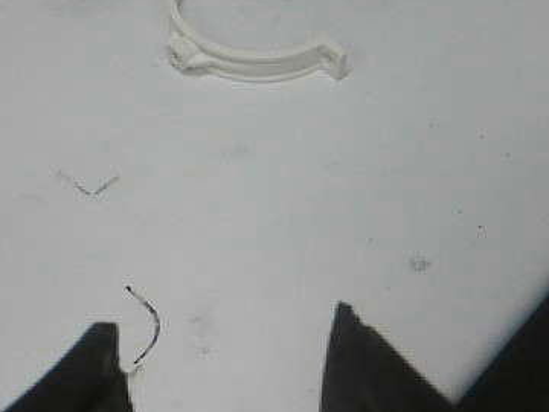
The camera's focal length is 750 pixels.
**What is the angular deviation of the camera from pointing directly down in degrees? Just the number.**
35

